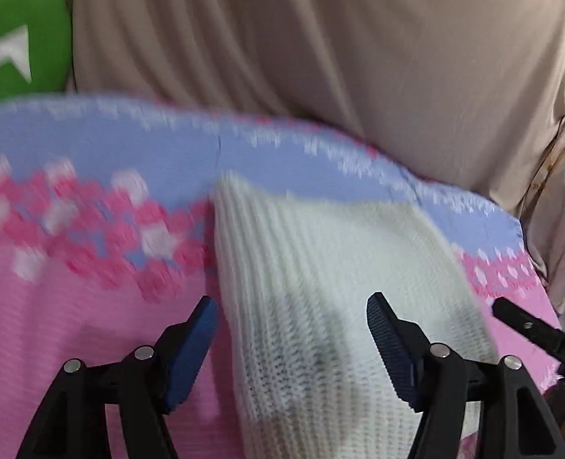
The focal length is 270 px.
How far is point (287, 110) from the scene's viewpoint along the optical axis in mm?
486

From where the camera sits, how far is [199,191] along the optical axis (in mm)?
273

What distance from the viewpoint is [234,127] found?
35.8 cm

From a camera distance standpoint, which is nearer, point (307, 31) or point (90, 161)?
point (90, 161)

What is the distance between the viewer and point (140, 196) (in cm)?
23.6

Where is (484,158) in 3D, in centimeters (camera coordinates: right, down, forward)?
(50.6, -18.0, 53.0)

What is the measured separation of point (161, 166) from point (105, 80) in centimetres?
33.3

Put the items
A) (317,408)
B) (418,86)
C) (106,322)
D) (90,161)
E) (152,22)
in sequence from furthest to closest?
1. (418,86)
2. (152,22)
3. (90,161)
4. (106,322)
5. (317,408)

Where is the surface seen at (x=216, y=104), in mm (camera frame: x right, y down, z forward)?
(-126, -236, 467)

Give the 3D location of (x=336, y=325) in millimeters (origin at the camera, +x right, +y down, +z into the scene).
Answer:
(29, 52, 138)

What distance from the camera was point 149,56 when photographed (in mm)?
374

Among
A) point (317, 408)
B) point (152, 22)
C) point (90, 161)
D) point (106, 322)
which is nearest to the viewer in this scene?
point (317, 408)

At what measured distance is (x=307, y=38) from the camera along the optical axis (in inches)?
14.42

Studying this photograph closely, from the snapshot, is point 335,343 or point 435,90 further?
point 435,90

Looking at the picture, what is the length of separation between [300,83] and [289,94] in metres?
0.031

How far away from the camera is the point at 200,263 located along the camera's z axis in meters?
0.219

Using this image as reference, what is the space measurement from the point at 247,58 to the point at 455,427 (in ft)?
1.661

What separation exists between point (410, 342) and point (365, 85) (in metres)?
0.473

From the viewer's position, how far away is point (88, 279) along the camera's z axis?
0.162 meters

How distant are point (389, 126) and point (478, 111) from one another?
0.225 meters

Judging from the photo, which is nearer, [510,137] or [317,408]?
[317,408]

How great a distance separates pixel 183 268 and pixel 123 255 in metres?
0.052

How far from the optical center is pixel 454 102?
0.429 m
